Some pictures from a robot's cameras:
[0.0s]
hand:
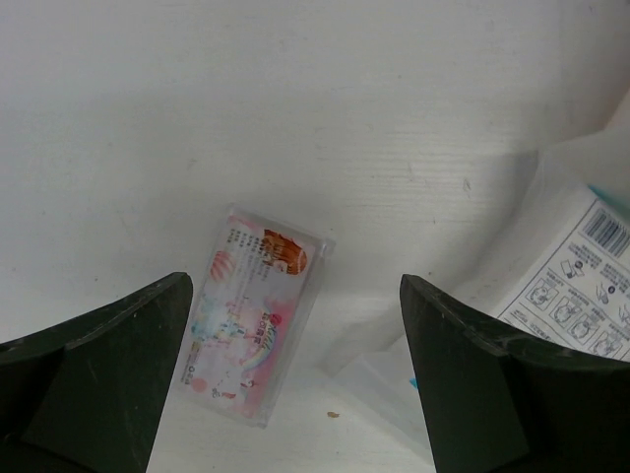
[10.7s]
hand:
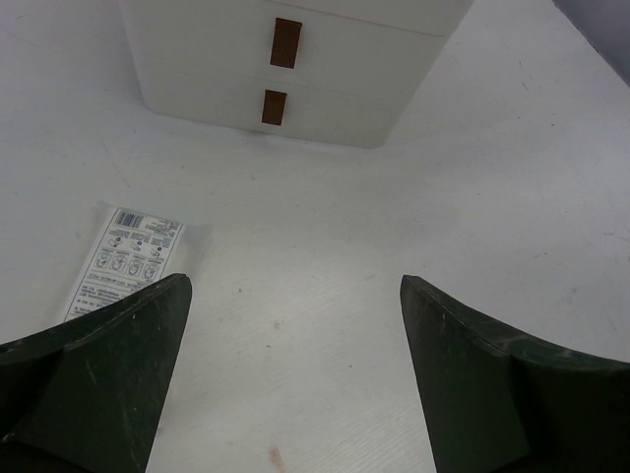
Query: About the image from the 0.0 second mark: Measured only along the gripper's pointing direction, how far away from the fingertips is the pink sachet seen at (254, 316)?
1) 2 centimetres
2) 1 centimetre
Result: 1
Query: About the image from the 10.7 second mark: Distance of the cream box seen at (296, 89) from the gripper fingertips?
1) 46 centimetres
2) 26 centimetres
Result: 2
